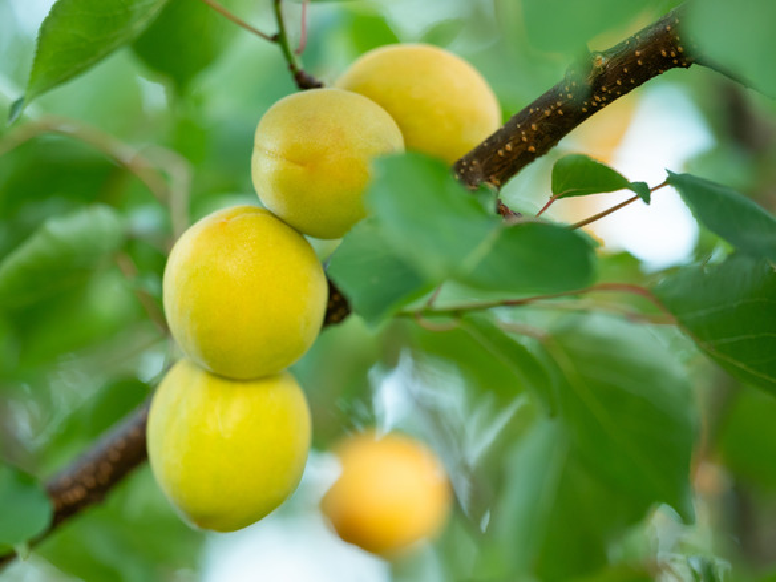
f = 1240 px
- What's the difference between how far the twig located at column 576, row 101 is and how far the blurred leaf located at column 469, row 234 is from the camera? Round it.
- Roughly 0.05 m.
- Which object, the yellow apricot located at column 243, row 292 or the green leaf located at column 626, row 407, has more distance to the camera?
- That's the green leaf.
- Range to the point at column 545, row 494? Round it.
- About 0.46 m.
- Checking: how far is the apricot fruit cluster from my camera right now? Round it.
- I'd estimate 0.32 m.
